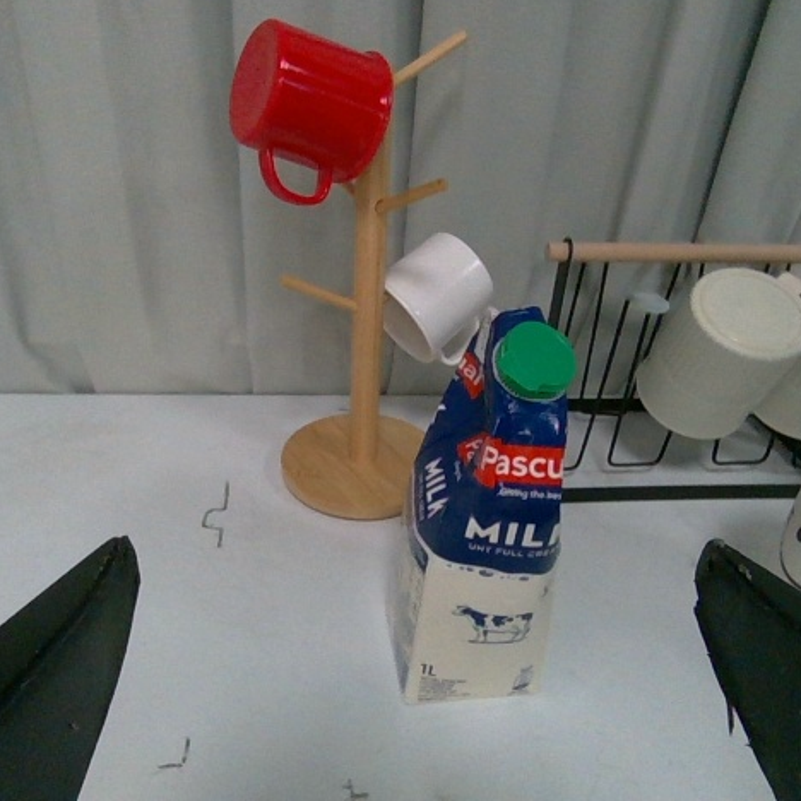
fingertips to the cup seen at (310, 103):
1.0 in left, 1.0 in up, 12.2 in forward
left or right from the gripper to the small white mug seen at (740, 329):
right
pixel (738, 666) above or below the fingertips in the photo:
below
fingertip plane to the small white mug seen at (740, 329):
12.0 in
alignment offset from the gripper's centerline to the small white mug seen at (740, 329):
9.3 in right, 4.0 in down
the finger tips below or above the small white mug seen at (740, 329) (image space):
below
